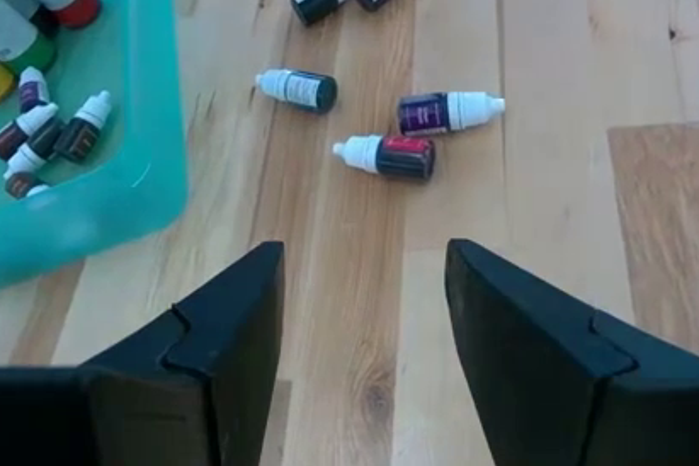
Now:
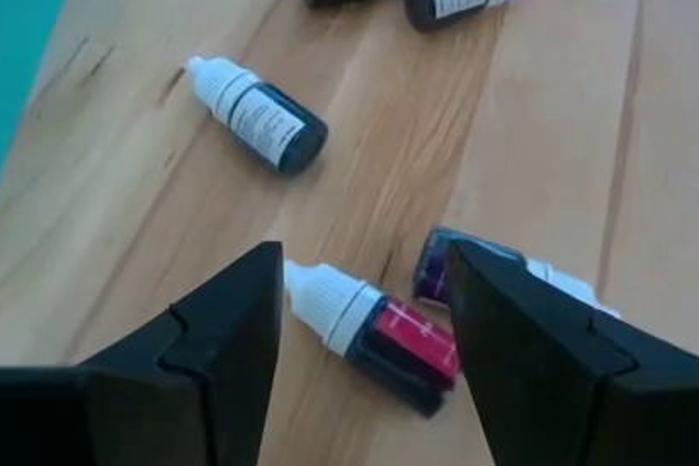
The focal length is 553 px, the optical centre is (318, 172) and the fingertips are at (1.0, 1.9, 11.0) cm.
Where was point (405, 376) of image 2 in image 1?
[404, 163]
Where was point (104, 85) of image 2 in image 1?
[218, 113]
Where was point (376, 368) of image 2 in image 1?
[392, 168]
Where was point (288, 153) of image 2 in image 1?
[319, 97]
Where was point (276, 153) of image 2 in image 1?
[313, 100]
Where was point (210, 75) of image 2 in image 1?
[267, 80]
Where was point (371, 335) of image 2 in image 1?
[383, 153]
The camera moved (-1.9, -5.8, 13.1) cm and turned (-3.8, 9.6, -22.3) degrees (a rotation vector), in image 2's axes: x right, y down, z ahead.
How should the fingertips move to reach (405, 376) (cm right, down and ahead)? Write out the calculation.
In image 1: (404, 163)
Lens distortion: small
With the camera's turn undone = (404, 163) rotated by (3.8, -9.6, 22.3) degrees = (317, 143)
Shift in y = 143 − 376 = -233 px
Pixels from centre = 143 − 172 = -29 px
Depth = (focal length × move down − pixels from centre × move ahead) ÷ shift = (553 × (-5.8) − (-29) × 13.1) ÷ (-233) = (-3207.4 − (-379.9)) ÷ (-233) = -2827.5 ÷ (-233) = 12.1 cm
Right of the camera = (x − centre x) × depth ÷ focal length = (405 − 318) × 12.1 ÷ 553 = 1.9 cm
Down from the camera = (y − centre y) × depth ÷ focal length = (376 − 172) × 12.1 ÷ 553 = 4.5 cm
From the fingertips = (right, down, depth) − fingertips = (1.9, 4.5, 12.1) − (1.0, 1.9, 11.0) = (0.9, 2.6, 1.1) cm
Is that point where the fingertips would close? no
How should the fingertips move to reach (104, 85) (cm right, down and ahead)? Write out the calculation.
In image 1: (218, 113)
Lens distortion: small
With the camera's turn undone = (218, 113) rotated by (3.8, -9.6, 22.3) degrees = (158, 19)
Shift in y = 19 − 85 = -66 px
Pixels from centre = 19 − 172 = -153 px
Depth = (focal length × move down − pixels from centre × move ahead) ÷ shift = (553 × (-5.8) − (-153) × 13.1) ÷ (-66) = (-3207.4 − (-2004.3)) ÷ (-66) = -1203.1 ÷ (-66) = 18.2 cm
Right of the camera = (x − centre x) × depth ÷ focal length = (104 − 318) × 18.2 ÷ 553 = -7.0 cm
Down from the camera = (y − centre y) × depth ÷ focal length = (85 − 172) × 18.2 ÷ 553 = -2.9 cm
From the fingertips = (right, down, depth) − fingertips = (-7.0, -2.9, 18.2) − (1.0, 1.9, 11.0) = (-8.0, -4.8, 7.2) cm
Is that point where the fingertips would close? no
